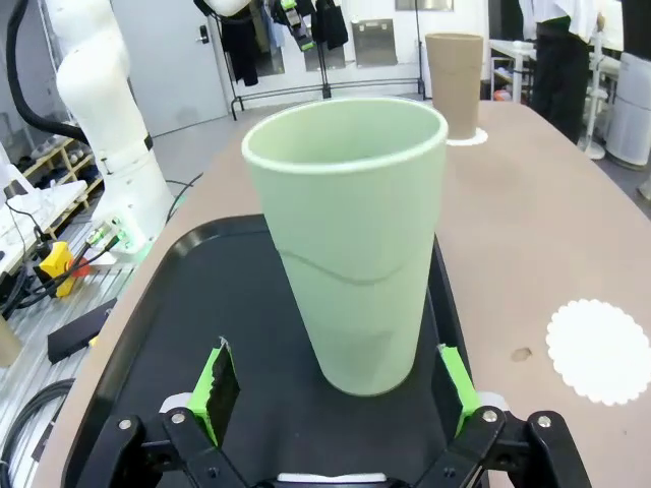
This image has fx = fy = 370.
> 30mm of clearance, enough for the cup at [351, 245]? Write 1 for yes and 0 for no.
0
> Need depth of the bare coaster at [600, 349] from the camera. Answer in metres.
about 0.213m
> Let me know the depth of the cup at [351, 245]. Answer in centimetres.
about 13.7cm
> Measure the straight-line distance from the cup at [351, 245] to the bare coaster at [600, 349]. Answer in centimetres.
about 21.7cm
